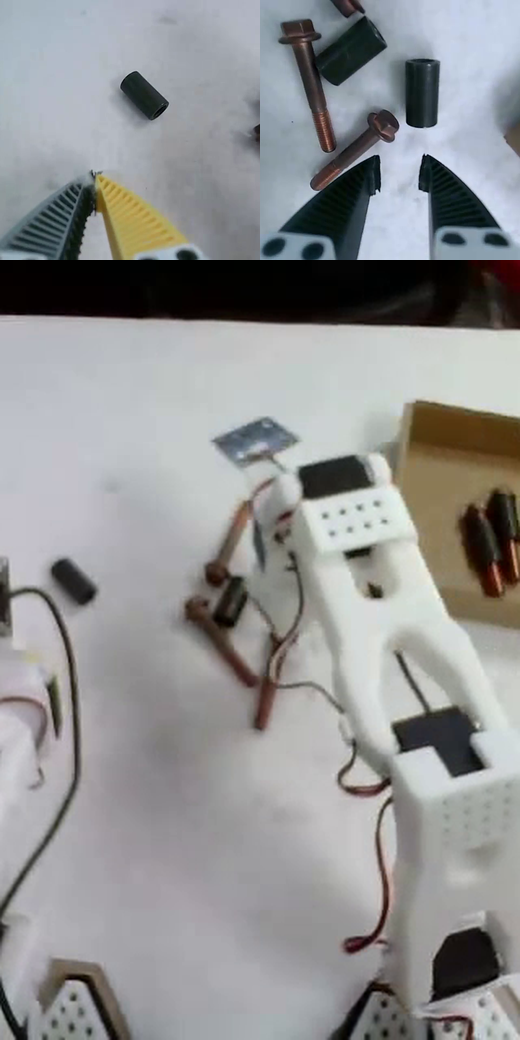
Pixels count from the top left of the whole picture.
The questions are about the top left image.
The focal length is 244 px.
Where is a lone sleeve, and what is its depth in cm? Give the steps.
Location: (144, 96)
Edge pixels: (125, 77), (161, 113)
Apparent size = √((161 - 125)² + (113 - 77)²) = 51 px
Real size ≈ 3.9 cm
Depth = focal length × real size / apparent size = 244 × 3.9 / 51 = 18.7 cm
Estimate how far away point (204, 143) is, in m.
0.18
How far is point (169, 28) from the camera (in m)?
0.23
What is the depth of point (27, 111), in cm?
18.9
